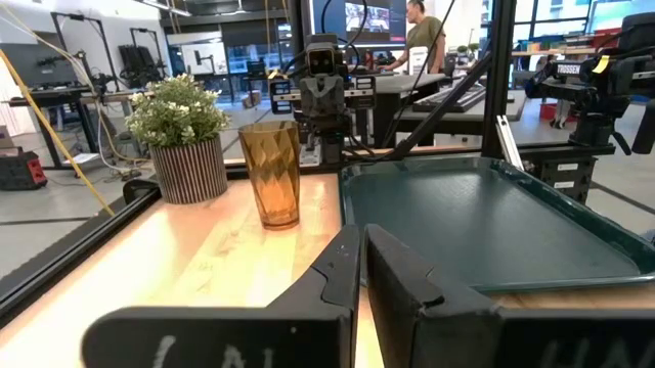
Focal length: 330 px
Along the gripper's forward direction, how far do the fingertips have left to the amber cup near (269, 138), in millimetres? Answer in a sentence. The forward offset of the amber cup near (269, 138) from the gripper's fingertips along the gripper's pointing direction is 360 mm.
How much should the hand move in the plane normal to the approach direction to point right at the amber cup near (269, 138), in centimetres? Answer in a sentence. The sideways and vertical offset from the gripper's axis to the amber cup near (269, 138) is 9.6 cm to the left and 3.8 cm down.
